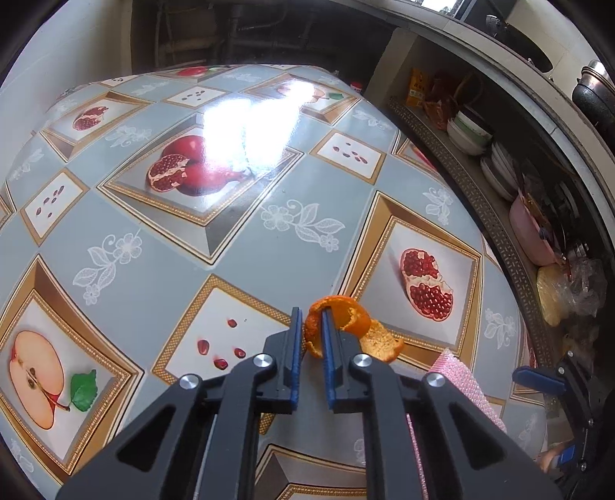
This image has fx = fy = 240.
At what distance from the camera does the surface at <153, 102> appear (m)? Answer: 0.197 m
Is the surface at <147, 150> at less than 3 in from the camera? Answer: no
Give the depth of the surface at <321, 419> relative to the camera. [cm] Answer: 10.6 cm
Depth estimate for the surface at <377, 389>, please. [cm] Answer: 6.2 cm
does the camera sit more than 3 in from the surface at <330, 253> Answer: yes
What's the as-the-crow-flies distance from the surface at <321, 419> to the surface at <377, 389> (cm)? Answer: 6.6 cm
